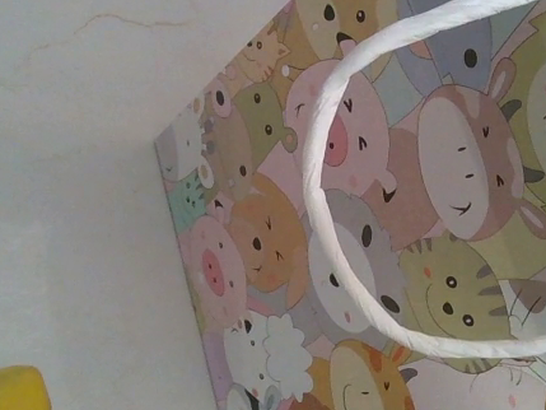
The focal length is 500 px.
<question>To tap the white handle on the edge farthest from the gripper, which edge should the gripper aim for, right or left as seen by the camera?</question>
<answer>right</answer>
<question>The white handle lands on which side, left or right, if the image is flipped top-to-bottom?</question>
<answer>right</answer>
